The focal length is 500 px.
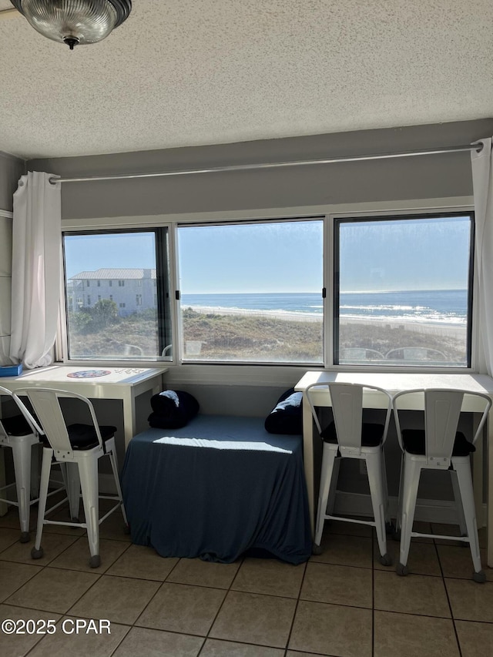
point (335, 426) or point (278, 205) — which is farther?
point (278, 205)

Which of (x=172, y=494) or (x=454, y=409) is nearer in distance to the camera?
(x=454, y=409)

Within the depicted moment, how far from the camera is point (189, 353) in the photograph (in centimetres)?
379

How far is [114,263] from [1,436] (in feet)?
4.80

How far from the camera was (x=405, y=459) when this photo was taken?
268 cm

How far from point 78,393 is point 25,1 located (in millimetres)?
2305

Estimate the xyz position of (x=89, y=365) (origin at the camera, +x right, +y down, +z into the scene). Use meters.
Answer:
(-1.20, 0.28, 3.88)

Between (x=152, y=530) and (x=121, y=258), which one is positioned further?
(x=121, y=258)

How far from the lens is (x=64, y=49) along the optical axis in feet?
6.93

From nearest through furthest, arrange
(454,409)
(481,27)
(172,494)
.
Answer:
1. (481,27)
2. (454,409)
3. (172,494)

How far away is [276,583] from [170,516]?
71cm

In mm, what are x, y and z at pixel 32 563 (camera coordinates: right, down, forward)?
(-1195, 1313, 2822)

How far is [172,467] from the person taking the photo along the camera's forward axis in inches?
115

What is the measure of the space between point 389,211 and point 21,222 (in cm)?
261

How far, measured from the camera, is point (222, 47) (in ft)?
6.98

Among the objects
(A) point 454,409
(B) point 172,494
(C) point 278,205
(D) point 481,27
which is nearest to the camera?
(D) point 481,27

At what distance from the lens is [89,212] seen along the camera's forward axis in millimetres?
3791

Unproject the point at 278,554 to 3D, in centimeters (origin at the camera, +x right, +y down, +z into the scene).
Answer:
(17, 123, 276)

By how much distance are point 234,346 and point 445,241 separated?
1.61m

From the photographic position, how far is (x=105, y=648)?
2.13 m

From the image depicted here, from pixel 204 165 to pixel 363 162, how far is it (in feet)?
3.54

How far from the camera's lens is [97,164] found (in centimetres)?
372

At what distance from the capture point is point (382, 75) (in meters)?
2.42
